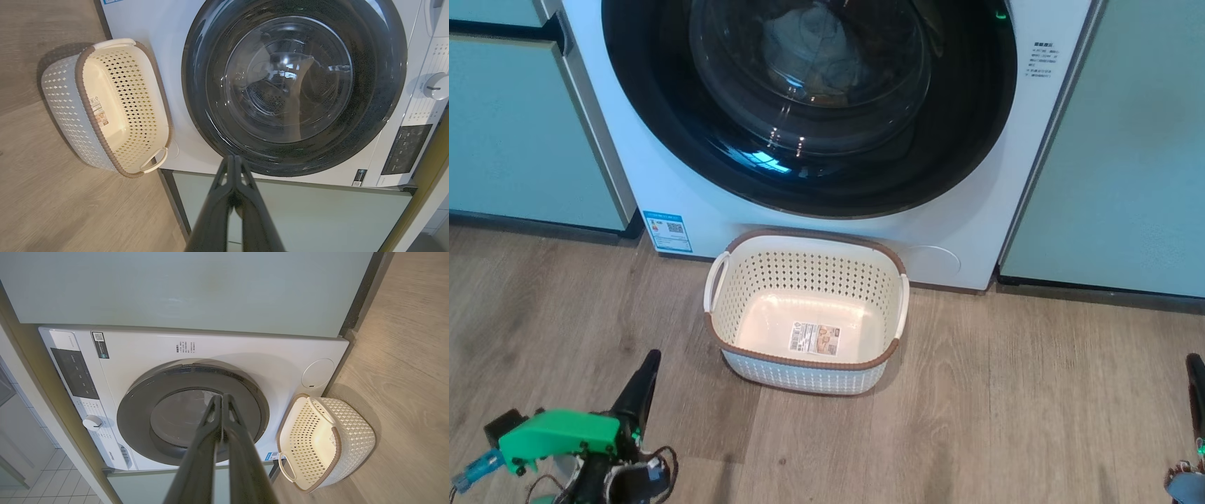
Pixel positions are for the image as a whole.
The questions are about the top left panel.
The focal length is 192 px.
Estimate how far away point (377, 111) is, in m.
0.409
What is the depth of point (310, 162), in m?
0.498
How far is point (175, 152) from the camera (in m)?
0.628
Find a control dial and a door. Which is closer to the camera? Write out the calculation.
Control dial: at (438, 85), depth ~ 39.5 cm
Door: at (293, 84), depth ~ 46.1 cm
Depths: 39.5 < 46.1
Answer: control dial
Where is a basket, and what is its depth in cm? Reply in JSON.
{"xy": [103, 104], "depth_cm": 51.0}
